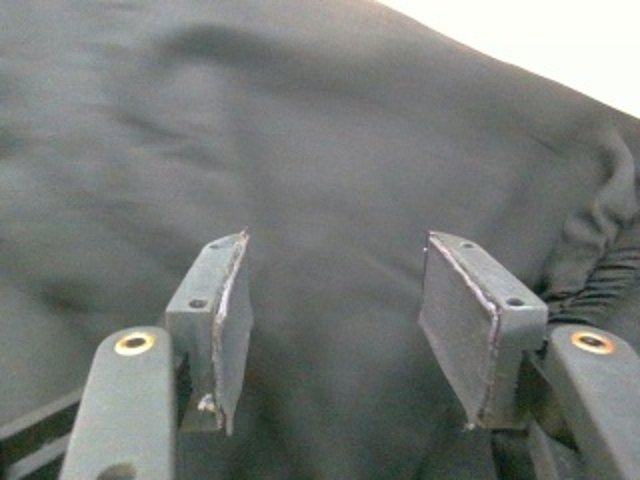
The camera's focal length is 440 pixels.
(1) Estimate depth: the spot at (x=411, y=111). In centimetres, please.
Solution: 22.3 centimetres
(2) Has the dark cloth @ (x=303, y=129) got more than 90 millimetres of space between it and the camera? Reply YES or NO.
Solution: YES
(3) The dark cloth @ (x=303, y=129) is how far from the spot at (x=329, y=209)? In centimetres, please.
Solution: 4.7 centimetres
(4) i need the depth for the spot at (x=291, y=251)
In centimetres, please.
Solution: 17.0 centimetres
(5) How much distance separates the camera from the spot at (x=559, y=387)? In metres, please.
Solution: 0.063 metres
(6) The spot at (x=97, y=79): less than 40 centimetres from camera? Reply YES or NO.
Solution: YES
